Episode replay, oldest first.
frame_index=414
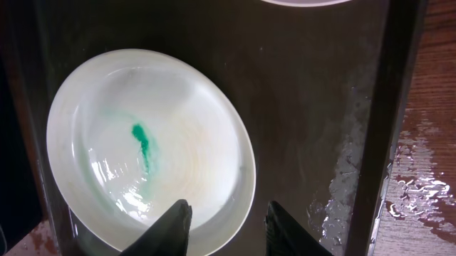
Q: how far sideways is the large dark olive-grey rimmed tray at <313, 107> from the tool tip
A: right by 6.6 cm
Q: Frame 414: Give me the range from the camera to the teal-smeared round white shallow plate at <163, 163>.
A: 20.4 cm
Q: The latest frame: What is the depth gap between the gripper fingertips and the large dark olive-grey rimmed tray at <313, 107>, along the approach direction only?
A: 9.4 cm
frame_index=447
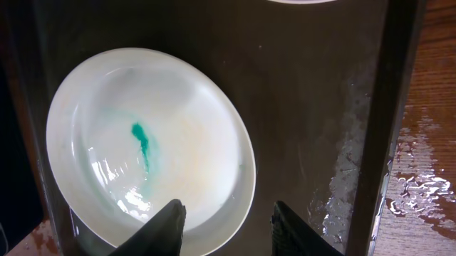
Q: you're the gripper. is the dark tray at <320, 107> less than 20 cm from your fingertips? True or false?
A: true
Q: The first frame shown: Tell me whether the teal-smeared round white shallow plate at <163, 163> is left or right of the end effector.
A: left
